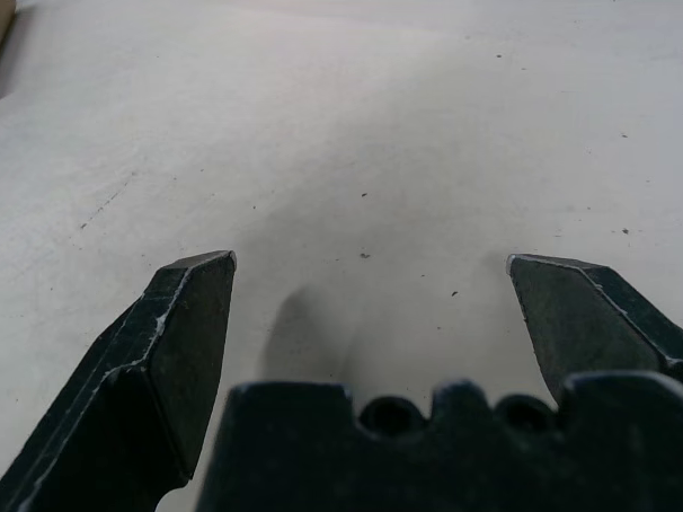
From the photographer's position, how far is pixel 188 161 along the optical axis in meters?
0.170

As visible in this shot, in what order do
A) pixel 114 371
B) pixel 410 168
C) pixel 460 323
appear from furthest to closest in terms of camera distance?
pixel 410 168 > pixel 460 323 > pixel 114 371

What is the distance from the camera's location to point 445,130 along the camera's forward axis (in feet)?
0.523

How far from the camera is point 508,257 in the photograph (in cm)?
11.7

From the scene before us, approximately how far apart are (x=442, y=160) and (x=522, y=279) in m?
0.058

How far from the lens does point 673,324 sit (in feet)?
0.209

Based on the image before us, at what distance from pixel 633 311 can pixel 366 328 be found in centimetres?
6.0

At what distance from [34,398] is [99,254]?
5.0 cm

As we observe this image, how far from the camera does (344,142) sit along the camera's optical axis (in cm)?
16.3

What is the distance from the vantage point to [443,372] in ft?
0.330

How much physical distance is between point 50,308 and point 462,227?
124 millimetres

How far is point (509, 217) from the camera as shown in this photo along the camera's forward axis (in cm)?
12.9

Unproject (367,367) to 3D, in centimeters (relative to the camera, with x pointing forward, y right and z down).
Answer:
(10.5, 0.6, 2.6)

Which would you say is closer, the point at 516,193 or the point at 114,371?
the point at 114,371

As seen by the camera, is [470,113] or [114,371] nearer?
[114,371]

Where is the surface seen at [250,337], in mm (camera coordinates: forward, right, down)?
(116, -24, 21)

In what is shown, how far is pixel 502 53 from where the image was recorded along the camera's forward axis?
0.186m

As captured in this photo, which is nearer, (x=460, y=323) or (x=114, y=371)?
(x=114, y=371)

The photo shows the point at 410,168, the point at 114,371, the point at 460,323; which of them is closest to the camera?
the point at 114,371

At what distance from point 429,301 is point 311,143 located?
0.267 ft

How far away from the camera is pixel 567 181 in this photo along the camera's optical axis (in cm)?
13.5

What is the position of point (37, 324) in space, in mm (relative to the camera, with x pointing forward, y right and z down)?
(128, -88, 20)

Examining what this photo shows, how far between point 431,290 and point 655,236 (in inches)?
2.46
